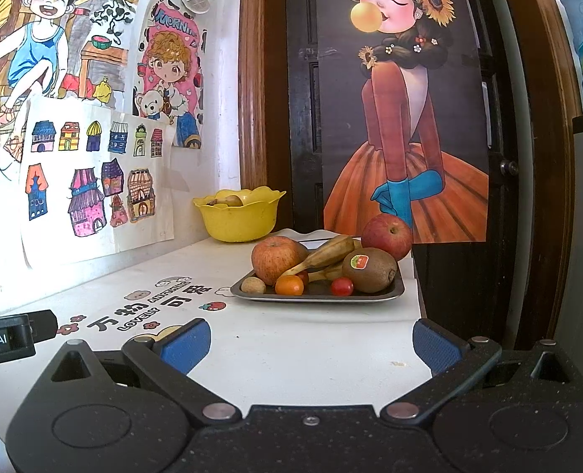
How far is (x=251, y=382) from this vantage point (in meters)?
0.211

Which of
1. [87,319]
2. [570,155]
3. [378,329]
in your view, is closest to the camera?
[378,329]

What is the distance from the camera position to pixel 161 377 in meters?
0.067

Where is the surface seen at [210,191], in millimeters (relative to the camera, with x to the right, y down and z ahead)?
(-224, -123, 839)

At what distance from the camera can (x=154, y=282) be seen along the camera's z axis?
45.6 cm

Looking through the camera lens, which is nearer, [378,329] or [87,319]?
[378,329]

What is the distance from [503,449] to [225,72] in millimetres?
970

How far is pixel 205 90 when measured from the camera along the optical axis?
77.5 centimetres

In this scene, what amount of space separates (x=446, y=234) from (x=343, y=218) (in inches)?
14.92

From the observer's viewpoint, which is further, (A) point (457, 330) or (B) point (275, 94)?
(A) point (457, 330)

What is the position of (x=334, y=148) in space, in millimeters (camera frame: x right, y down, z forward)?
(141, -296, 1019)

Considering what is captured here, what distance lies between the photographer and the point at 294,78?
0.992m

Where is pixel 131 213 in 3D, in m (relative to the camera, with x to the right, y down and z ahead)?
(-0.312, -0.046, 0.554)

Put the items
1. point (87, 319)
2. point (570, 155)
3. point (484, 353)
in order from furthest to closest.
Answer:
point (570, 155), point (87, 319), point (484, 353)

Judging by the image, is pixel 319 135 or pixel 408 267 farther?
pixel 319 135

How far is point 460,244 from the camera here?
101.7 centimetres

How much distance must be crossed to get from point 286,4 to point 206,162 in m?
0.711

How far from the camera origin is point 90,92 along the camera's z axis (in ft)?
1.391

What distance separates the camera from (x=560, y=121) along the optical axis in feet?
1.908

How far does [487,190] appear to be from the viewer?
3.185 ft

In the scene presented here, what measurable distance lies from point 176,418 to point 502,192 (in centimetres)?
123.2

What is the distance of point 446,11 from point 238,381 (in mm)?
1338

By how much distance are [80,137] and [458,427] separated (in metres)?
0.574
